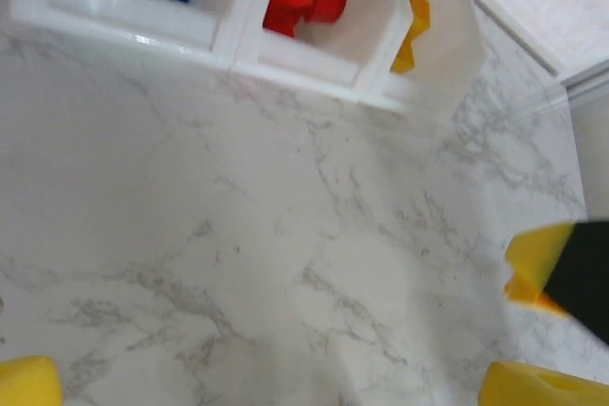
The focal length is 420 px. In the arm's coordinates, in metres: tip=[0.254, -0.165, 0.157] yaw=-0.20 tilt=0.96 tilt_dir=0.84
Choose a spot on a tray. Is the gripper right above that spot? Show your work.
Tray: pixel (300, 65)
Going straight down, the gripper lands at: (100, 371)
Error right in the picture ≈ 0.099 m
Error up in the picture ≈ 0.202 m
Picture right, in the arm's axes = (cos(yaw), sin(yaw)) = (cos(-0.20), sin(-0.20)) = (0.980, -0.199)
Picture up, in the arm's axes = (-sin(yaw), cos(yaw)) = (0.199, 0.980)
Move = error right × picture right + error up × picture up = 0.099 × (0.980, -0.199) + 0.202 × (0.199, 0.980) = (0.137, 0.178) m
New position = tip + move = (0.254, -0.165) + (0.137, 0.178) = (0.391, 0.013) m
Distance to move = √(0.137² + 0.178²) = 0.225 m
Lined up (within 0.02 m)? 0.225 ≥ 0.02, so no
